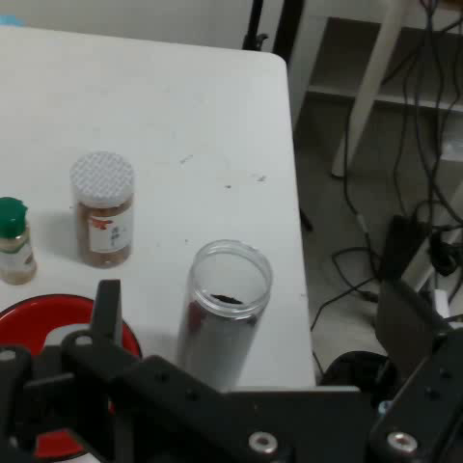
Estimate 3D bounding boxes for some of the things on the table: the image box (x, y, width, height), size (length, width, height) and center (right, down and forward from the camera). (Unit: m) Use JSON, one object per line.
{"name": "jar with white lid", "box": [70, 151, 64, 117], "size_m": [0.061, 0.060, 0.118], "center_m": [-0.135, -0.016, 0.605]}

